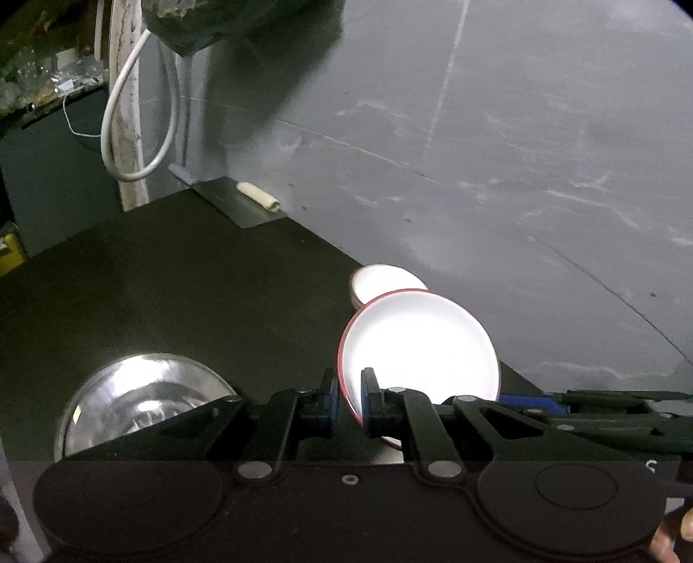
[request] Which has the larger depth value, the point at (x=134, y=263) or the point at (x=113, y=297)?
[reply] The point at (x=134, y=263)
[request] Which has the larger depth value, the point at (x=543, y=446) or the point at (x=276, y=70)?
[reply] The point at (x=276, y=70)
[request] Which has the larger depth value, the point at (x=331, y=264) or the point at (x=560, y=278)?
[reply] The point at (x=331, y=264)
